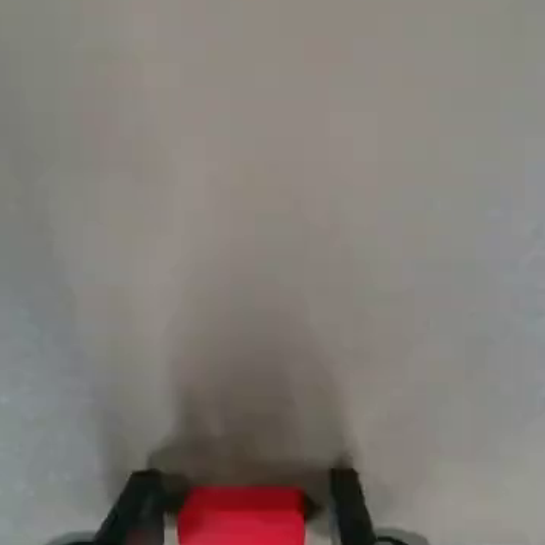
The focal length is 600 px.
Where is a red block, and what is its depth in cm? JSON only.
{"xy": [223, 518], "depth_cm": 14.7}
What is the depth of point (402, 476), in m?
0.154
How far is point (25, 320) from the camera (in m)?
0.153
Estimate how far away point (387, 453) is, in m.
0.154
